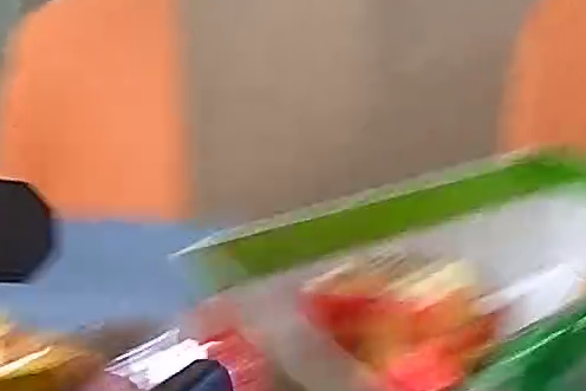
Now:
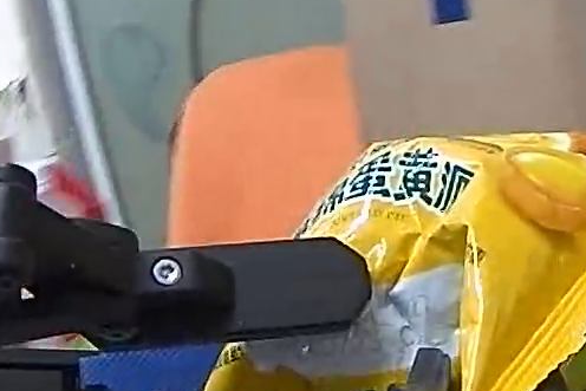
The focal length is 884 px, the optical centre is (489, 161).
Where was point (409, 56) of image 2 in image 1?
out of view
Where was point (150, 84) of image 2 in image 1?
out of view
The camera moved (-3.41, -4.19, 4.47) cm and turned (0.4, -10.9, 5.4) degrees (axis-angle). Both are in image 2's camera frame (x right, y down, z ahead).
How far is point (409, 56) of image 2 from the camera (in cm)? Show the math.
In image 1: out of view, so can't triangulate
Depth ≈ 87.1 cm
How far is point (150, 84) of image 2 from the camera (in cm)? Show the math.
In image 1: out of view, so can't triangulate
Depth ≈ 141.4 cm
